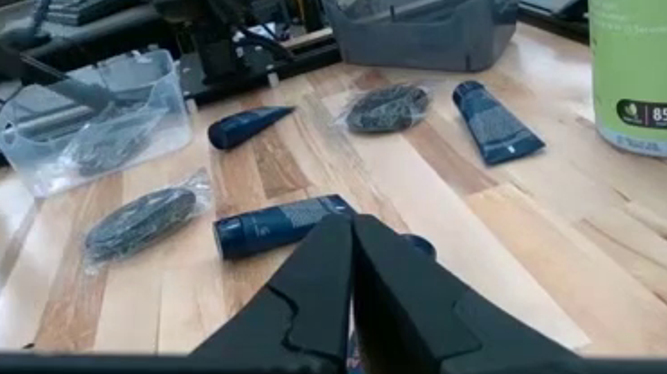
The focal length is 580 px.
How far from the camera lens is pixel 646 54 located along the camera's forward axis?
1.251 feet

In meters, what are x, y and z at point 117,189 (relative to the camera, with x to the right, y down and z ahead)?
(-0.217, 0.003, 0.574)

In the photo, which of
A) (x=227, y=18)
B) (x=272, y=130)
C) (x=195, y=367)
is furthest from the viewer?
(x=227, y=18)

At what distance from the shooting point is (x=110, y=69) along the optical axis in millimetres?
679

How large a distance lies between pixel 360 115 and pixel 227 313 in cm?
26.7

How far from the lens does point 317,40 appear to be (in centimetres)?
79.1

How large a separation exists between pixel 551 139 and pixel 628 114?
0.067 meters

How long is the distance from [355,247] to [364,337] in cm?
1.4

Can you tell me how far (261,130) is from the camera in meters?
0.620

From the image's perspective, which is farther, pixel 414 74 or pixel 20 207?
pixel 414 74

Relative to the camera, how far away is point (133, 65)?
683mm

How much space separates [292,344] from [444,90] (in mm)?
563

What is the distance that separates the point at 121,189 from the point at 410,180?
29.2cm

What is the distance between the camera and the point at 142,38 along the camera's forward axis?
42.66 inches

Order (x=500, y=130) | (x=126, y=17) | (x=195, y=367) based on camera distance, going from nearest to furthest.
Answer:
(x=195, y=367), (x=500, y=130), (x=126, y=17)

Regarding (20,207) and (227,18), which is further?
(227,18)

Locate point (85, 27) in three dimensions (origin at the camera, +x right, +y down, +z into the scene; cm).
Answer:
(-47.1, -30.1, 105.5)

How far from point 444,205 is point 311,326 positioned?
368 millimetres

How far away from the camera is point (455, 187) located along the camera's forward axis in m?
0.442

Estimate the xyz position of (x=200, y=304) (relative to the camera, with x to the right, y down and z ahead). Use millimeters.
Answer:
(-89, 78, 392)

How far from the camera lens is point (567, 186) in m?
0.414

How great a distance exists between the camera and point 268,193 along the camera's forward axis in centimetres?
50.1

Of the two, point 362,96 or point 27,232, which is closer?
point 27,232
